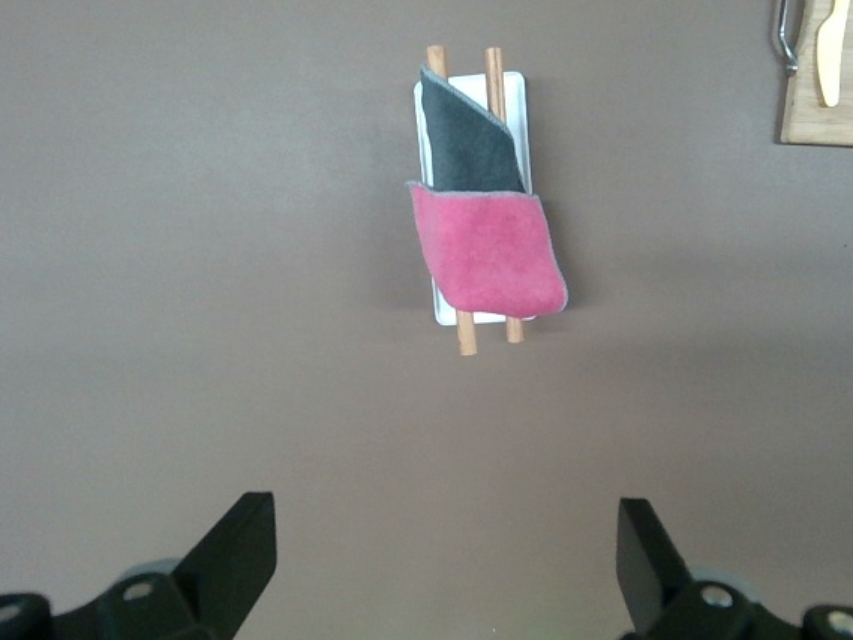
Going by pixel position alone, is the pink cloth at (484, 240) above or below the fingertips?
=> Above
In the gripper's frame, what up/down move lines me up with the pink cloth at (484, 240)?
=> Up by 8.9cm
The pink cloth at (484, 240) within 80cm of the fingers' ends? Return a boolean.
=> True
